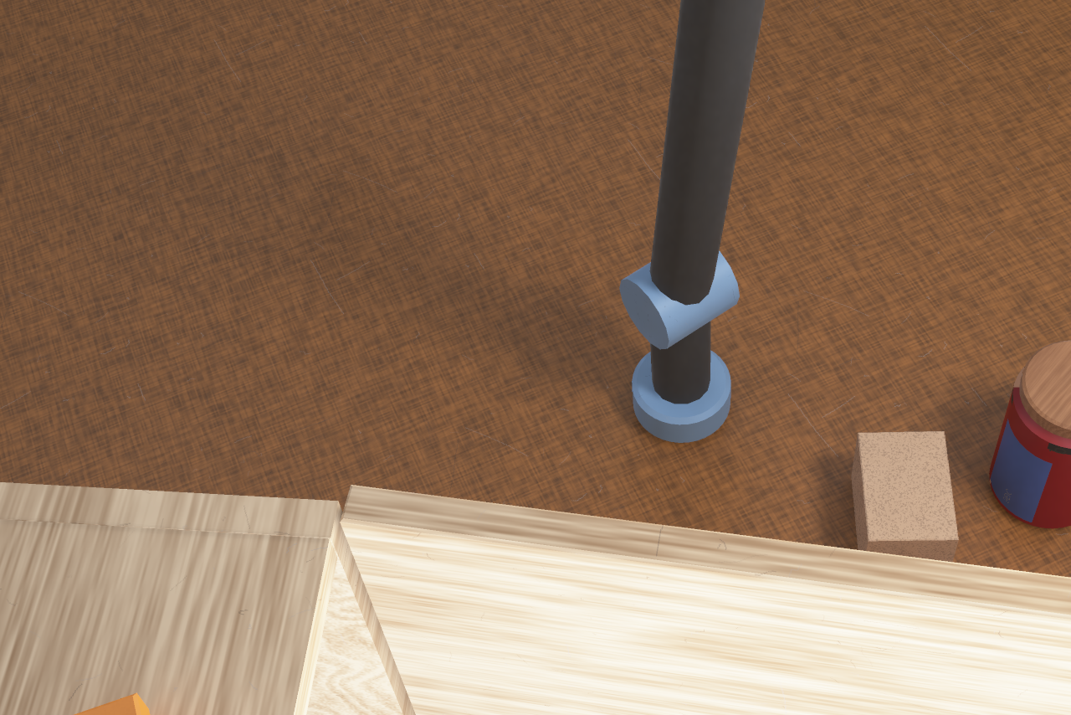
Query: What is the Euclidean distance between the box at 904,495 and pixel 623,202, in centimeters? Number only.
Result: 39.8
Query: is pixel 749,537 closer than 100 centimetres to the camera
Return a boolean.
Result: true
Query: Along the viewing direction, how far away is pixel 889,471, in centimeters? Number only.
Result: 115.7
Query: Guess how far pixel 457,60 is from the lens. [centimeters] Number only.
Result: 152.3
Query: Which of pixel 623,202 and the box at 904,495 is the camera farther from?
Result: pixel 623,202
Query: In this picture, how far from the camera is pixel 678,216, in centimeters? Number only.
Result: 103.3
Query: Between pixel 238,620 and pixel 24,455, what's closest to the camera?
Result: pixel 238,620
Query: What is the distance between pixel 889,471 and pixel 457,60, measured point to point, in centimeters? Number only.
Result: 61.5
